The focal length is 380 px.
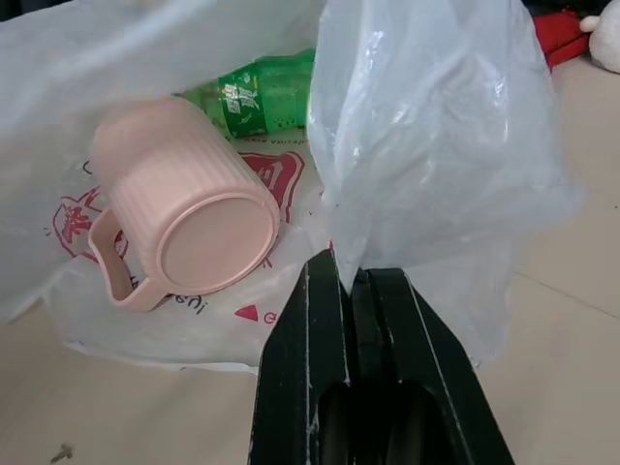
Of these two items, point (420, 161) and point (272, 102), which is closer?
point (420, 161)

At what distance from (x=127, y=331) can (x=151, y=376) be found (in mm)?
29

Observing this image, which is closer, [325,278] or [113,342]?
[325,278]

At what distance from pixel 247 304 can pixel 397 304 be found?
143 millimetres

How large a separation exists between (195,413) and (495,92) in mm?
171

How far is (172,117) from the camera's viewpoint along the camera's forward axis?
0.644ft

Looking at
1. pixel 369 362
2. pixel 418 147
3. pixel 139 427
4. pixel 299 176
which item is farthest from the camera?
pixel 299 176

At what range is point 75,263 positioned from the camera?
226 mm

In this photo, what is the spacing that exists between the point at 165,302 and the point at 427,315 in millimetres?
170

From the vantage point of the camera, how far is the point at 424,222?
0.310 ft

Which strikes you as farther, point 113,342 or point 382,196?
point 113,342

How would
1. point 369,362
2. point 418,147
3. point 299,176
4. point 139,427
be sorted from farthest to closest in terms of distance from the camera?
point 299,176, point 139,427, point 418,147, point 369,362

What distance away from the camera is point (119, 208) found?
0.180m

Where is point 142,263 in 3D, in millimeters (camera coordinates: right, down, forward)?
(-73, 14, 172)

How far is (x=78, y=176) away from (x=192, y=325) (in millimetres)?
131

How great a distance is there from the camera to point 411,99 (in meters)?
0.083

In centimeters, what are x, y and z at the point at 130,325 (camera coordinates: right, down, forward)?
(-9.2, 4.9, 20.1)

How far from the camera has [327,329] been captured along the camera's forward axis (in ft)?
0.207

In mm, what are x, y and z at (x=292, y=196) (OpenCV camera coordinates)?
(-8, -22, 234)

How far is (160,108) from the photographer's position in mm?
200

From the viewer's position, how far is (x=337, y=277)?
0.074m

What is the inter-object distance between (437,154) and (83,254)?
218mm

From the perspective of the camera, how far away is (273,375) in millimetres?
59
